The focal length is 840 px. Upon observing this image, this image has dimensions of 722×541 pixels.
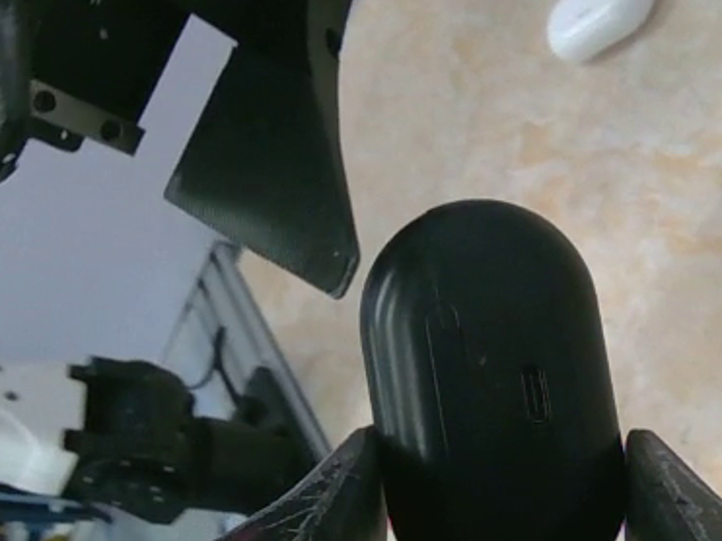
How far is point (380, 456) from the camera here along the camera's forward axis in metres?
0.136

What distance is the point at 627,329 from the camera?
0.373 meters

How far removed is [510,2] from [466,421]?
459mm

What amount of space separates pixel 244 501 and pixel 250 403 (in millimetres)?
107

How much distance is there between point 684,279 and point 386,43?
1.263ft

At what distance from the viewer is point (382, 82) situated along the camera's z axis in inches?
25.93

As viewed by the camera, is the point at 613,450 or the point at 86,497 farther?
the point at 86,497

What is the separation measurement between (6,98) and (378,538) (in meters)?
0.093

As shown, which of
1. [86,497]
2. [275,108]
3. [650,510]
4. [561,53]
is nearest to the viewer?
[650,510]

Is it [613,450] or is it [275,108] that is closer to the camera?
[613,450]

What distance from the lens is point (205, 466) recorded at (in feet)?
1.868

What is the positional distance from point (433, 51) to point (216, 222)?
15.47 inches

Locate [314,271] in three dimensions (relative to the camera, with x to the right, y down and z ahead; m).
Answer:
(-0.011, 0.001, 0.223)

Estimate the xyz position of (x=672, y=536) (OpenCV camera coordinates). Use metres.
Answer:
(0.038, 0.033, 0.097)

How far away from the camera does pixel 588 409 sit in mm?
127

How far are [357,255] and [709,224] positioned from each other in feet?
0.657

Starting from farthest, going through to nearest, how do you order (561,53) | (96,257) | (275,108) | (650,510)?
(96,257), (561,53), (275,108), (650,510)

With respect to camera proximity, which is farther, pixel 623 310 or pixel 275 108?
pixel 623 310

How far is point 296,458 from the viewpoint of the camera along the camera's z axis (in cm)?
59.8

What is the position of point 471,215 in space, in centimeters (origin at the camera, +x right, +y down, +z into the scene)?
(1.8, -0.9, 13.7)

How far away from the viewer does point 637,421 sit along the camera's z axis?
1.157 ft

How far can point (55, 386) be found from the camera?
528 millimetres

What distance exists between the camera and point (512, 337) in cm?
12.9
